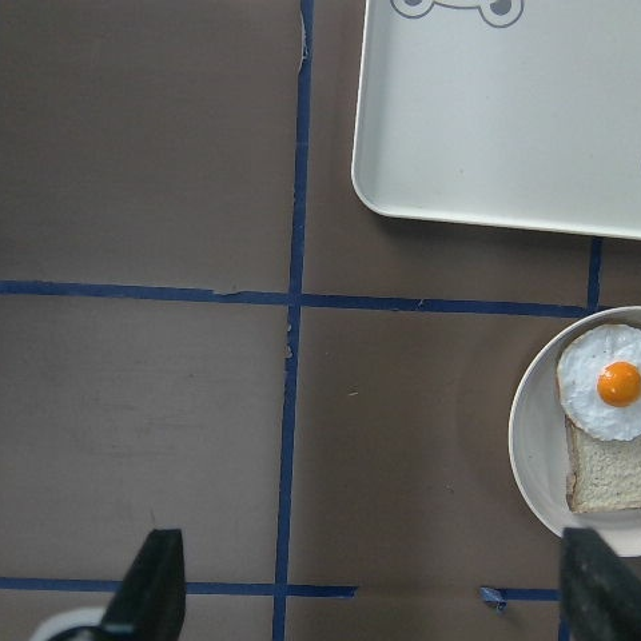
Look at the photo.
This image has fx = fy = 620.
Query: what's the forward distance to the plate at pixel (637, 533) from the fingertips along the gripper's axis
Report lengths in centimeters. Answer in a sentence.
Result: Depth-wise, along the approach, the plate at pixel (637, 533) lies in front of the fingers by 32.7 cm.
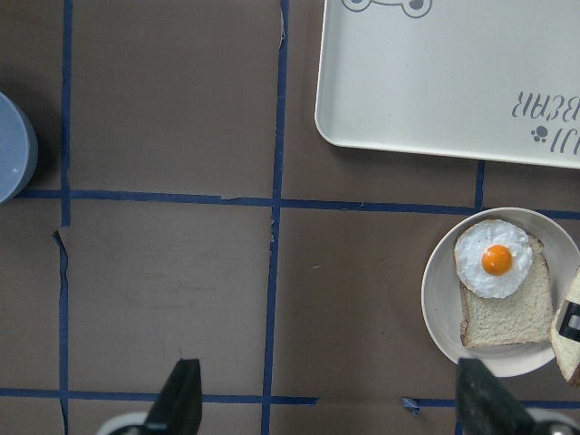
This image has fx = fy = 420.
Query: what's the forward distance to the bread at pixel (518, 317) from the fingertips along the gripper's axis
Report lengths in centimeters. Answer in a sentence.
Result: Depth-wise, along the approach, the bread at pixel (518, 317) lies in front of the fingers by 32.6 cm.
